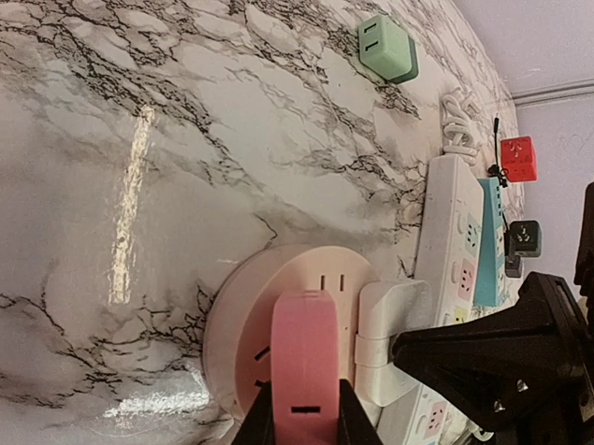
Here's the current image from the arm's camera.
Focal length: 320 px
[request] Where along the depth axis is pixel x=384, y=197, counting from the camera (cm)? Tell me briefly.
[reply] In this image, the depth of pixel x=384, y=197 is roughly 22.0 cm.
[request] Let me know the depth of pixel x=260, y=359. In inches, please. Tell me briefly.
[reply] Pixel x=260, y=359 lies at roughly 4.3 in from the camera.
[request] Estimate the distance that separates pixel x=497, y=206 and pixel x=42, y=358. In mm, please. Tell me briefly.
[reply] A string stretched from pixel x=497, y=206 to pixel x=42, y=358 would measure 419 mm.
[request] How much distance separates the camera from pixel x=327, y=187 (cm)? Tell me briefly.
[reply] Pixel x=327, y=187 has a depth from the camera of 18.2 cm.
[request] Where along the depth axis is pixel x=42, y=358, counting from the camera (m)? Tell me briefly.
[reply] Looking through the camera, pixel x=42, y=358 is about 0.084 m away.
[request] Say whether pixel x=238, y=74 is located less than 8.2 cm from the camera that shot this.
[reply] no
